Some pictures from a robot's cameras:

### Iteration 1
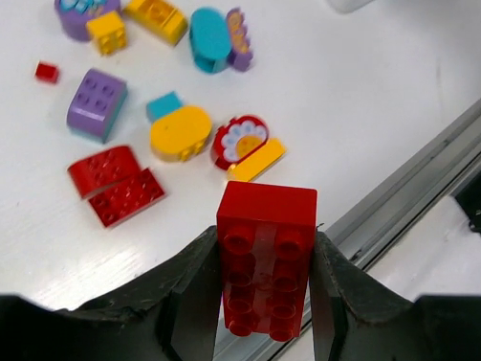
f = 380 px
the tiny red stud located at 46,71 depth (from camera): 360 mm

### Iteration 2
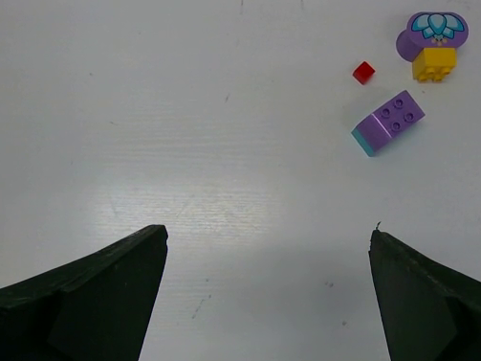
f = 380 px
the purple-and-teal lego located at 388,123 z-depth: 348 mm

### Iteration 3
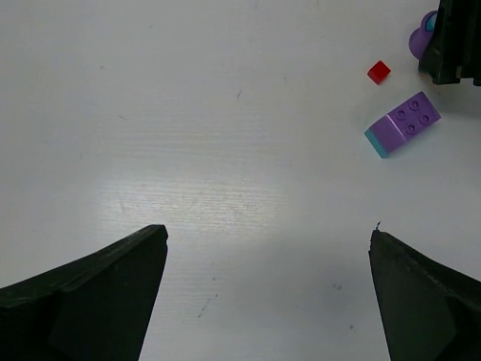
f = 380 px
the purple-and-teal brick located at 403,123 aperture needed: 31 mm
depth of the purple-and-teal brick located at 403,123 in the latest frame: 340 mm
